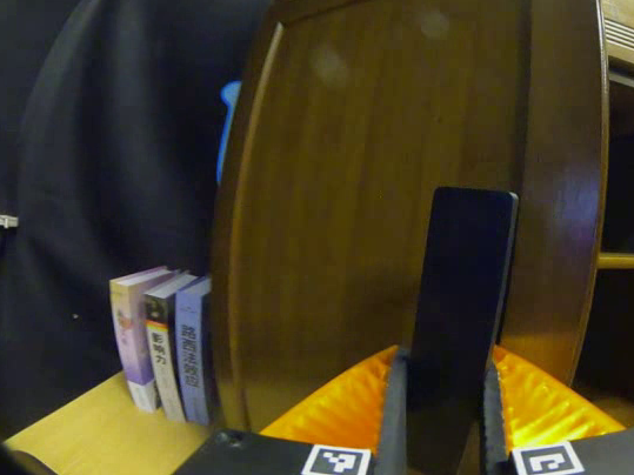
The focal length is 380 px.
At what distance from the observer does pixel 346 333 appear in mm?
205

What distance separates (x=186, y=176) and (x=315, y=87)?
1.858 feet

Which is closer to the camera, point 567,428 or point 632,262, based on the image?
point 567,428

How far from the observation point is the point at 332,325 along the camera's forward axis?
215mm

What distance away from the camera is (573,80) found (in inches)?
4.23

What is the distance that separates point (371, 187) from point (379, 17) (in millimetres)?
124

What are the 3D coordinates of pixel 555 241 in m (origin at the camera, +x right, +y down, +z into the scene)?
(0.085, 0.004, 0.116)

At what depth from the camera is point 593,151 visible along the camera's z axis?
10.3cm

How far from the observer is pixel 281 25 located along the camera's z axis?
281 millimetres

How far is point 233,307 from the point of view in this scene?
0.309 metres

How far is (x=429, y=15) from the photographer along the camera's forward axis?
0.164 m

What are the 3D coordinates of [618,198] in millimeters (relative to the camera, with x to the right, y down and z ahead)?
(494, -57, 476)

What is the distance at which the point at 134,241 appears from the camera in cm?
74.3

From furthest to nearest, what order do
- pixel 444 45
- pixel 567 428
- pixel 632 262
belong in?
1. pixel 632 262
2. pixel 444 45
3. pixel 567 428

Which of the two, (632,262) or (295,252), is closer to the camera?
(295,252)

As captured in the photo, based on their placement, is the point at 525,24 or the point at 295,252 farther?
the point at 295,252

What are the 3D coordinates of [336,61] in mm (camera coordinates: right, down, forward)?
(7, -128, 221)

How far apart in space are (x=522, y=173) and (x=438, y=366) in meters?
0.089

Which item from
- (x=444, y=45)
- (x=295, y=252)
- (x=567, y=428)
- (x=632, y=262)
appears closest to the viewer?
(x=567, y=428)

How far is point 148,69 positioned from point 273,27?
1.907 ft

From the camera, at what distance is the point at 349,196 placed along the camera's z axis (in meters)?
0.205

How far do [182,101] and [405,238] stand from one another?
714 millimetres

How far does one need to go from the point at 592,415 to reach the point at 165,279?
56.1 cm
